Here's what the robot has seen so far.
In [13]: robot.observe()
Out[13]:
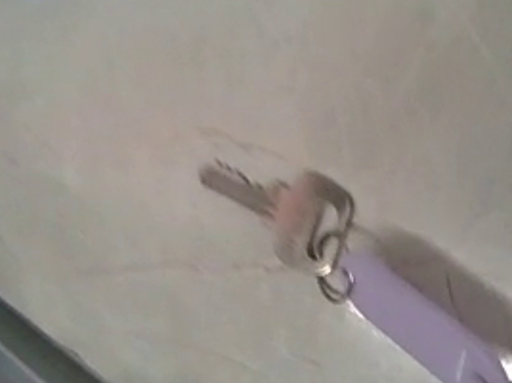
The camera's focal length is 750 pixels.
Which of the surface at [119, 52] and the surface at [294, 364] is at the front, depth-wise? the surface at [294, 364]
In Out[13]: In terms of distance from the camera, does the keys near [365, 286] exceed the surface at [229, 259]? nope
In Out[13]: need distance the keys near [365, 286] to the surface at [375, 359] 0.7 in
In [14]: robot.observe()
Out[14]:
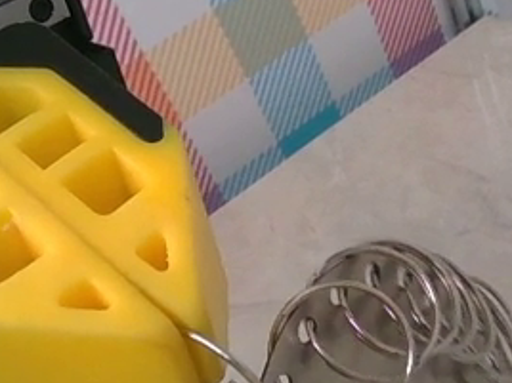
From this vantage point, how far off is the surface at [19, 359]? 3.9 in
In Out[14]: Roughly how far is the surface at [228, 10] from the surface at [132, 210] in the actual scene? 27.8 in
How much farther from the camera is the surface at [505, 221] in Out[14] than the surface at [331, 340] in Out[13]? 15.7 in
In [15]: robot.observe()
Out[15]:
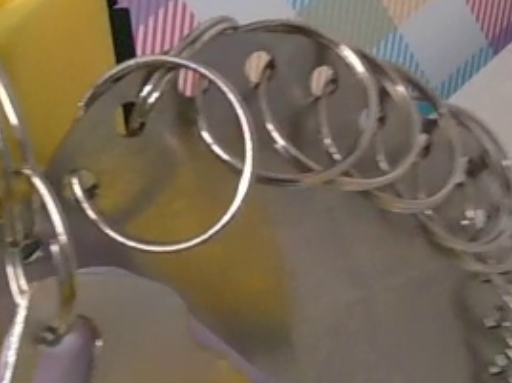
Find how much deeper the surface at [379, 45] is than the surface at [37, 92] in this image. 28.7 in
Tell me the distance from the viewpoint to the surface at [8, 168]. 3.3 in
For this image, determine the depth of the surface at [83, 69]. 3.9 in
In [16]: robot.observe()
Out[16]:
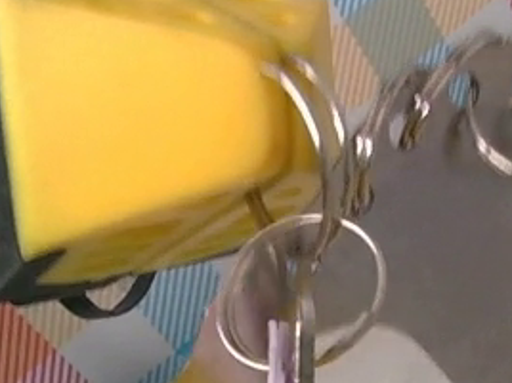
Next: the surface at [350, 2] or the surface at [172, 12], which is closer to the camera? the surface at [172, 12]
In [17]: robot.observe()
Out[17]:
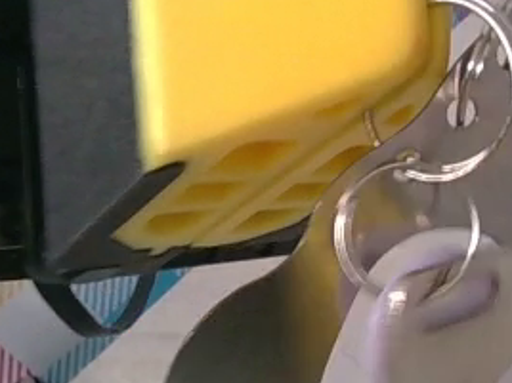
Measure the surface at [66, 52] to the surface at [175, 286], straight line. 25.0 in
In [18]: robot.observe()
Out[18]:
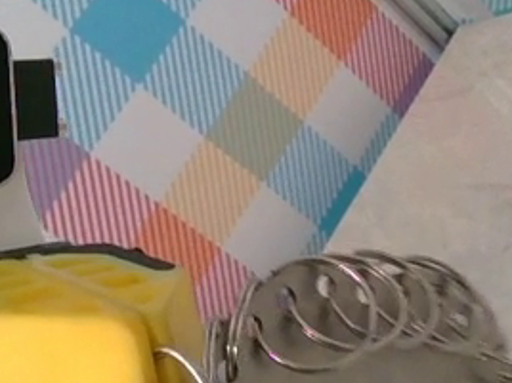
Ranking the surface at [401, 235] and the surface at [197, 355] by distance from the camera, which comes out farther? the surface at [401, 235]
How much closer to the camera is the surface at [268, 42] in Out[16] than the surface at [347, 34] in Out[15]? 28.2 in
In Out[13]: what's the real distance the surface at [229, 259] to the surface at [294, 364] 1.4 in
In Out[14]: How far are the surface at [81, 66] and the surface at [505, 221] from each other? 20.2 in
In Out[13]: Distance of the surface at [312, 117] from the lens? 7.6 in
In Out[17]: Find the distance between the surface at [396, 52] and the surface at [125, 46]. 1.4 in
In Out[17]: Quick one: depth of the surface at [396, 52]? 3.5 in
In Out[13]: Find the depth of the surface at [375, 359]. 7.1 in
